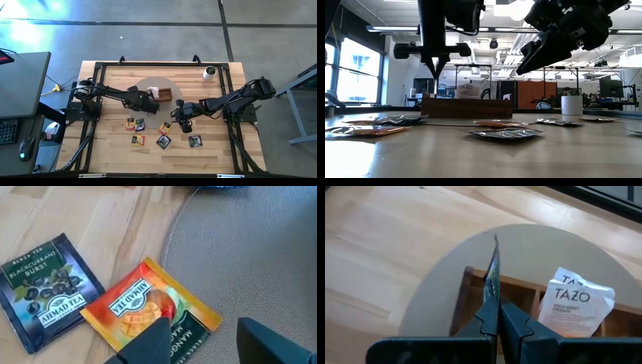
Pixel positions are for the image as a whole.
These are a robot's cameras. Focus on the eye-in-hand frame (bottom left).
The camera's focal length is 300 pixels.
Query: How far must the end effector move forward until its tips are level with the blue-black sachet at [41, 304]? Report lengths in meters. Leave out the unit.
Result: 0.091
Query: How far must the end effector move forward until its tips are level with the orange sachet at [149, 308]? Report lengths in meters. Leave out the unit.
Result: 0.090
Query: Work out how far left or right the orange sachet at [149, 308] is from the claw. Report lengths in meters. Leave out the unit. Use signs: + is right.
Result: -0.033
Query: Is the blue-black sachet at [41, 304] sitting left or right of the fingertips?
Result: left
